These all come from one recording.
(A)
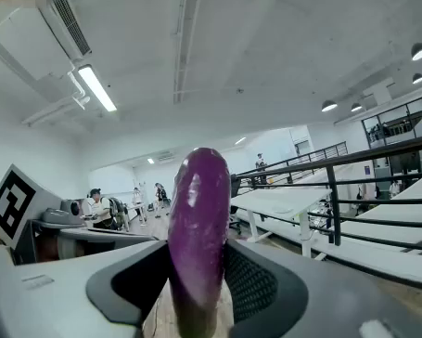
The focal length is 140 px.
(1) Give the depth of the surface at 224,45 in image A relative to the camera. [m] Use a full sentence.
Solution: The surface at 224,45 in image A appears at a camera distance of 2.32 m.
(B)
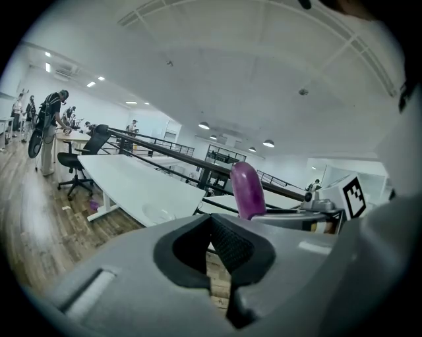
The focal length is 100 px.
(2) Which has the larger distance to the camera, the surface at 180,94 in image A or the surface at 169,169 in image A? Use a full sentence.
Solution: Between the surface at 180,94 in image A and the surface at 169,169 in image A, the object deeper in the scene is the surface at 169,169 in image A.
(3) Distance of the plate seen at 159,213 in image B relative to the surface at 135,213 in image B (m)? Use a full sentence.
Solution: The Euclidean distance from the surface at 135,213 in image B to the plate seen at 159,213 in image B measures 0.13 m.
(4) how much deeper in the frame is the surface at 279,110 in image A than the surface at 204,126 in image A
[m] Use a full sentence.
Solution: The extra depth of the surface at 279,110 in image A over the surface at 204,126 in image A is 0.68 m.
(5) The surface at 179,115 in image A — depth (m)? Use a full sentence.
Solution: Measured from the camera, the surface at 179,115 in image A is 3.75 m away.
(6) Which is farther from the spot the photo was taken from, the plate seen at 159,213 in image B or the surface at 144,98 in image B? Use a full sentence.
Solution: Given the plate seen at 159,213 in image B and the surface at 144,98 in image B, the farther one from the lens is the surface at 144,98 in image B.
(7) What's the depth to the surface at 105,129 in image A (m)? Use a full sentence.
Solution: The depth at the surface at 105,129 in image A is 3.22 m.
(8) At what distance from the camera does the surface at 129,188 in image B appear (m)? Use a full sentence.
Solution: The distance from the camera to the surface at 129,188 in image B is 0.55 m.
